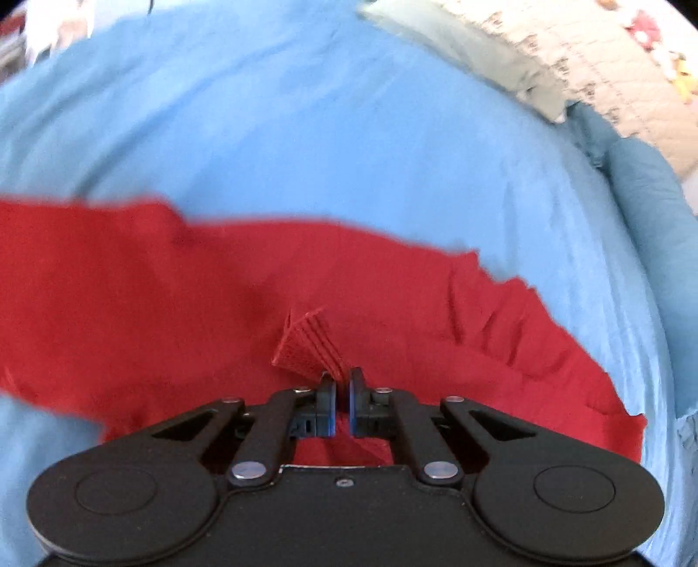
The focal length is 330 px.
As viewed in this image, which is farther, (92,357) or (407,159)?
(407,159)

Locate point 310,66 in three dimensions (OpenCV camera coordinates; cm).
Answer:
(-4.7, -32.5, 35.9)

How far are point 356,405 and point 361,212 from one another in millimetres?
186

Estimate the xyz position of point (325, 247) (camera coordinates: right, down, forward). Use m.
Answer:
(-0.013, -0.037, 0.222)

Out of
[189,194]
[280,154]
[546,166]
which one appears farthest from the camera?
[546,166]

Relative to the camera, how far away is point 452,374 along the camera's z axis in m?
0.196

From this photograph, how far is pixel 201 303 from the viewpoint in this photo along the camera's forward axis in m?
0.172

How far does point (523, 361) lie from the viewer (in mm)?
234

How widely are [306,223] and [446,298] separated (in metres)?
0.120

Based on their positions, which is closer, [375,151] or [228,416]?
[228,416]

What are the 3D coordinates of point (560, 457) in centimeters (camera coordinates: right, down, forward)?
(5.0, 3.6, 5.5)

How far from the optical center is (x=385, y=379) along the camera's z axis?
0.185 m

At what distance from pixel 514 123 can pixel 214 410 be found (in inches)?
28.84

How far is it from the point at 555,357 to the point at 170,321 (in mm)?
310

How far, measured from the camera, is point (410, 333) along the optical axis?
206mm

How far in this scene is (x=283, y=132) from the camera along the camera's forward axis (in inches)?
10.70

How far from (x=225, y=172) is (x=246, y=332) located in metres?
0.135

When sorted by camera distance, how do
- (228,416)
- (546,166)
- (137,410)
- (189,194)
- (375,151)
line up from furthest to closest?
(546,166) → (375,151) → (189,194) → (137,410) → (228,416)

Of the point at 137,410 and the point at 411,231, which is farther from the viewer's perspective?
the point at 411,231

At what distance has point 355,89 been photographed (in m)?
0.358

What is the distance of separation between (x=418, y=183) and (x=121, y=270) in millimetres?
268

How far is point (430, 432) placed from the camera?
2.96 inches

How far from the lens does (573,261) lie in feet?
1.159
